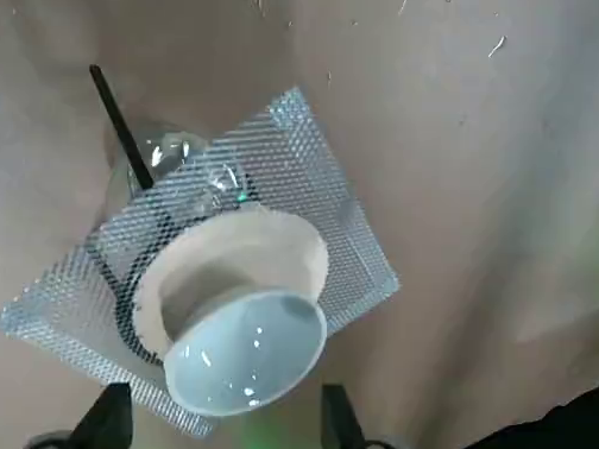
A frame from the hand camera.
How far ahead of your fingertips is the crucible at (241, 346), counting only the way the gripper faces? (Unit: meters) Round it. around 0.02m
